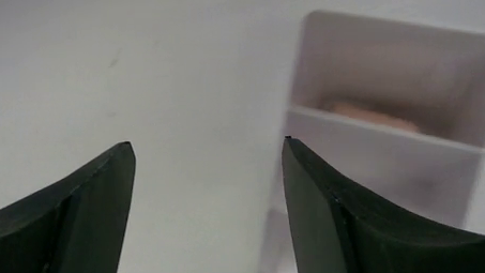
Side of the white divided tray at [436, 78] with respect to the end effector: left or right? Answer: Right.
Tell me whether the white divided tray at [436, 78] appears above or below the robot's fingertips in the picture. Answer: Above.
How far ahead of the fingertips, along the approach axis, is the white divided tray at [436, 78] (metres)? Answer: 0.072m.
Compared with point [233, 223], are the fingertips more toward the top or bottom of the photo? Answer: Top.
